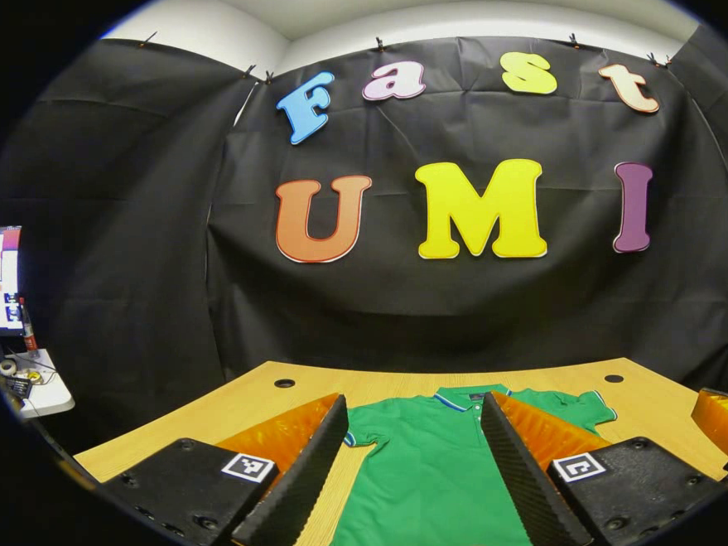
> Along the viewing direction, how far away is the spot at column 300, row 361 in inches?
30.8 inches
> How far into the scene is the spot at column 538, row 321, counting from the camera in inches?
21.8 inches
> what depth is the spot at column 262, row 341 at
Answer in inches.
32.0 inches
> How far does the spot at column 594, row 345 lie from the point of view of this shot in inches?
19.7 inches
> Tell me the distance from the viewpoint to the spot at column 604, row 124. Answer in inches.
15.2 inches
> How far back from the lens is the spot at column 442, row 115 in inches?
23.5 inches
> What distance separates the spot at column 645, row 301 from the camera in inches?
16.5 inches
